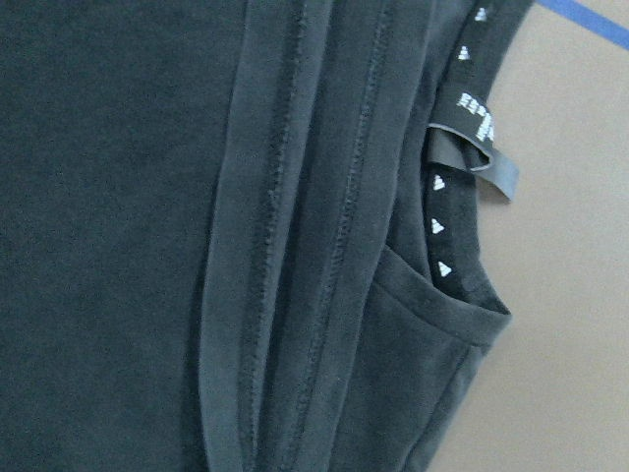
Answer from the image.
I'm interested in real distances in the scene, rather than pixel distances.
Euclidean pixel column 196, row 59–pixel column 613, row 448	289 millimeters
Euclidean pixel column 116, row 145–pixel column 525, row 278	191 millimeters
Euclidean pixel column 477, row 162–pixel column 390, row 177	39 millimeters
pixel column 525, row 278 distance to camera	223 millimeters
